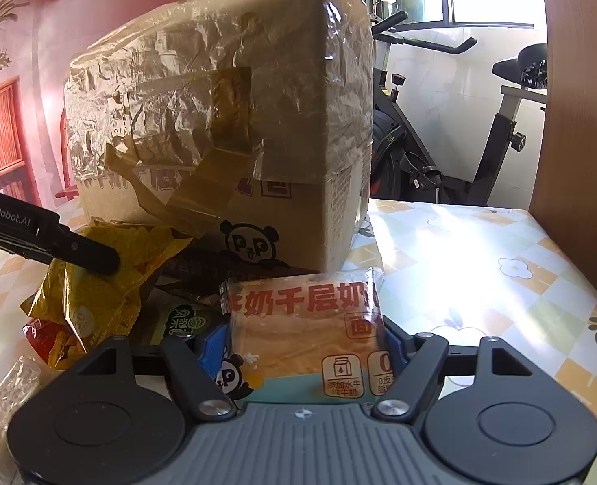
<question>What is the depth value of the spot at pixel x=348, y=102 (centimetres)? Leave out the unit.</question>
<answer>19.2</answer>
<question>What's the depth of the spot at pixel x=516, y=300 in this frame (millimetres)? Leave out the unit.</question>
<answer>206</answer>
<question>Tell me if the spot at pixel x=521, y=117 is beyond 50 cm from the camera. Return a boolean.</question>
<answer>true</answer>
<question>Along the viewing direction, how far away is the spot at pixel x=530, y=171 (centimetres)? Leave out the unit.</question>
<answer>80.9</answer>
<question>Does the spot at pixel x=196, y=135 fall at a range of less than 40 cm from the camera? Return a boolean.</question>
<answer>true</answer>
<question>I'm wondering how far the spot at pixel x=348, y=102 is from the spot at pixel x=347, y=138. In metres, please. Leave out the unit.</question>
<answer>0.026</answer>
